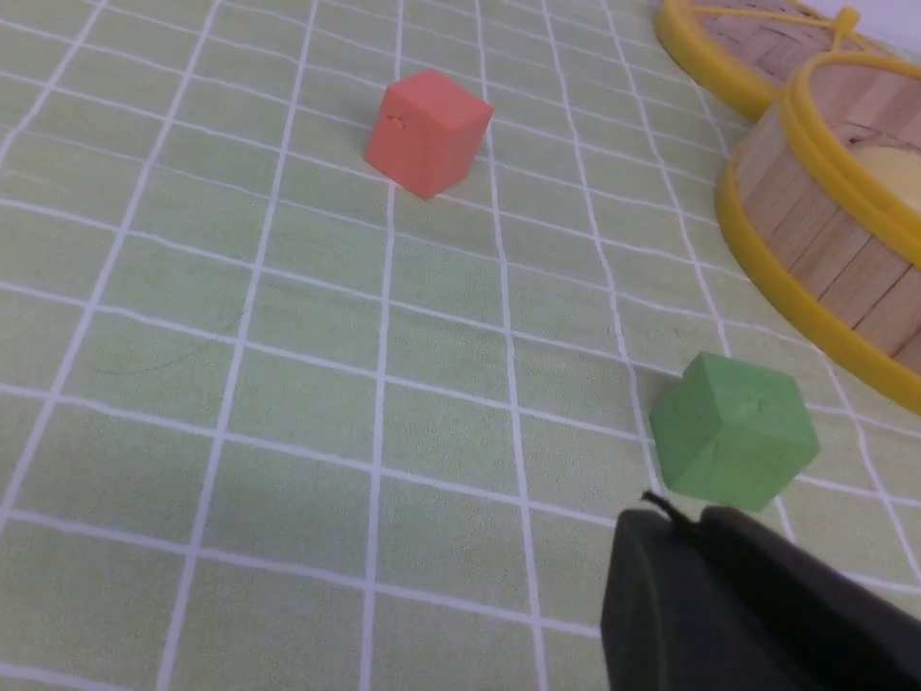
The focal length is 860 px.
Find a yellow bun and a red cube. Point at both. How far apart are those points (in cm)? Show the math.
Yellow bun: at (906, 174), depth ≈ 37.4 cm
Red cube: at (433, 121), depth ≈ 35.2 cm
Difference across the image ≈ 20.6 cm
Depth difference = 37.4 - 35.2 = 2.2 cm
Distance = sqrt(difference across the image^2 + depth difference^2) = sqrt(20.6^2 + 2.2^2) = 20.7 cm
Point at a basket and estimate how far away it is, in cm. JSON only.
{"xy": [846, 260], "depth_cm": 36.2}
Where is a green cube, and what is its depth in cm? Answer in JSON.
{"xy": [736, 438], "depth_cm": 27.4}
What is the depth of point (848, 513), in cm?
30.9
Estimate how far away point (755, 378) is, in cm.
28.9
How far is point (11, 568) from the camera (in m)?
0.211
